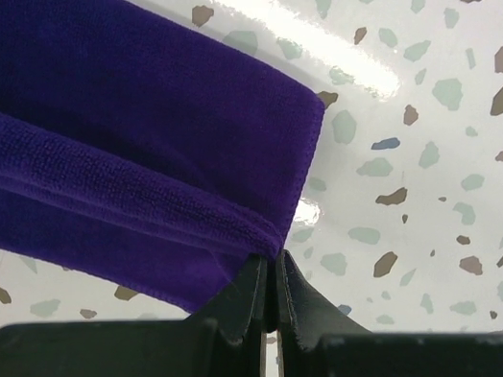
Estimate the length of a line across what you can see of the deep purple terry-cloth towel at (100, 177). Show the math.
Physical size ≈ 14.0 cm
Endpoints: (72, 267), (153, 14)
Size in pixels = √((153 − 72)² + (267 − 14)²) = 266 px
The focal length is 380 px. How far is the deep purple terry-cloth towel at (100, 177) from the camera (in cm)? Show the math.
Distance from the camera = focal length × physical size / size in pixels = 380 × 14.0 / 266 = 20.0 cm
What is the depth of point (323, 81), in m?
0.20
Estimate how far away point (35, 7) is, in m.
0.17
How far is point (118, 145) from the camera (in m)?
0.18
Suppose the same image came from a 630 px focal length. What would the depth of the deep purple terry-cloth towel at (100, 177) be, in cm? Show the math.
Distance from the camera = focal length × physical size / size in pixels = 630 × 14.0 / 266 = 33.2 cm
